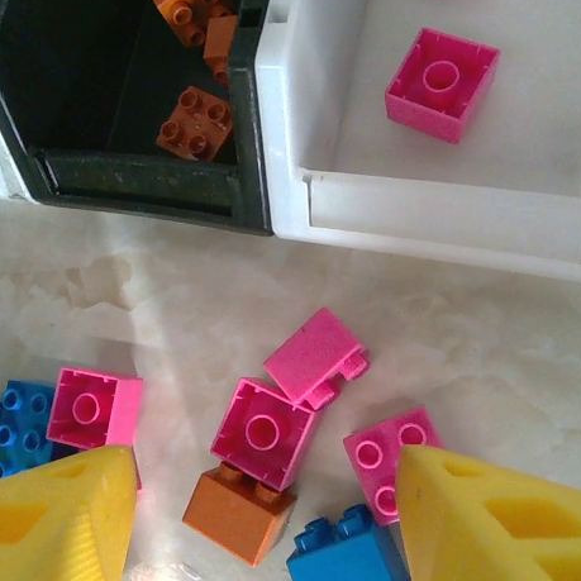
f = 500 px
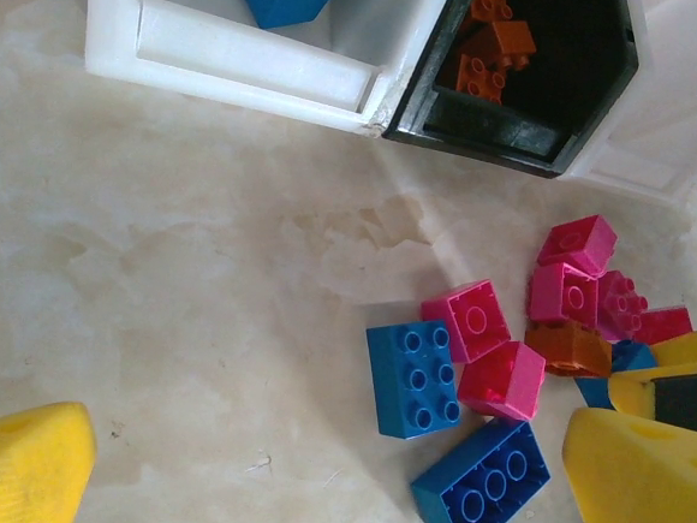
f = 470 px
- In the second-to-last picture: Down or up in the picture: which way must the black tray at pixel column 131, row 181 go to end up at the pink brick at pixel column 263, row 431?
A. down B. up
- A. down
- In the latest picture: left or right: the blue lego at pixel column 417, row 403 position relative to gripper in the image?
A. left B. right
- B. right
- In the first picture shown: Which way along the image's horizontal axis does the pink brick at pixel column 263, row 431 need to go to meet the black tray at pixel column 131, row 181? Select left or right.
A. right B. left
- B. left
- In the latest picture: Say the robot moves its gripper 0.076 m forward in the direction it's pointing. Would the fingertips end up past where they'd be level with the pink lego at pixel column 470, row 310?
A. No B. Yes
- A. No
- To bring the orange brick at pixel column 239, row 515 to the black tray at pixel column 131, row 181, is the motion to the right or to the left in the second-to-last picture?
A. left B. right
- A. left
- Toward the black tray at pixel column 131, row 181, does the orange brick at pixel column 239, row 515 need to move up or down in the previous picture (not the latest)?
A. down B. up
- B. up
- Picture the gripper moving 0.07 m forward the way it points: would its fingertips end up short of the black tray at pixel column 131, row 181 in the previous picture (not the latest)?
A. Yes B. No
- A. Yes
